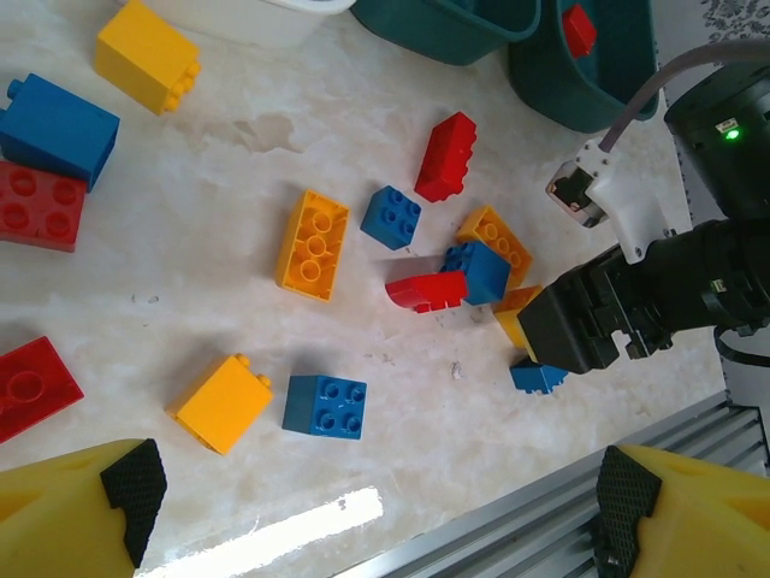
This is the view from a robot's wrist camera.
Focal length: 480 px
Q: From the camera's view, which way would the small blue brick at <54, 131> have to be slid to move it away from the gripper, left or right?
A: left
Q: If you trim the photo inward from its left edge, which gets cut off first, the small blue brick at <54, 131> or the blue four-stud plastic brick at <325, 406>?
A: the small blue brick
